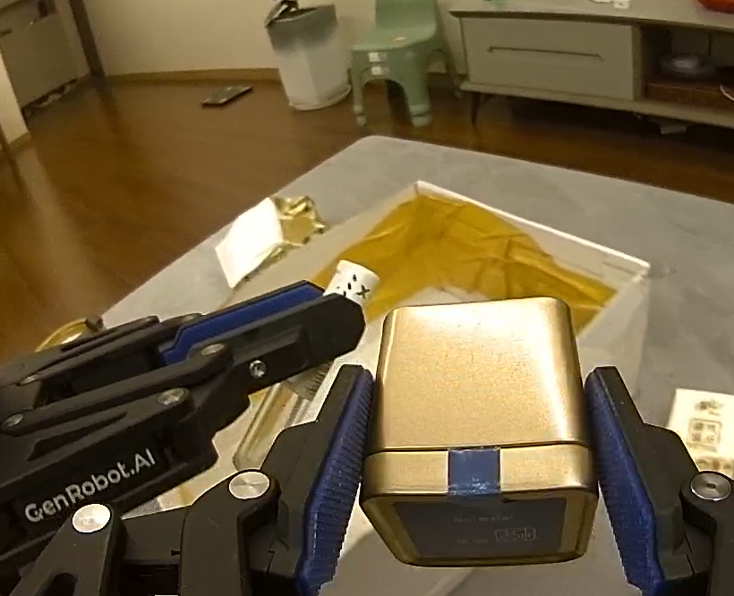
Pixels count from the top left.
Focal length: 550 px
Depth ordering question: the spot at (395, 361) in front of the spot at (251, 585) relative to the camera?

No.

How far apart, point to point, are the spot at (528, 166) and the spot at (3, 139)? No need to be exact. Spell it out.

Four hundred twenty-five centimetres.

Give me the depth of the spot at (727, 66). No need to be exact. Spell it out.

One hundred thirty-three centimetres.

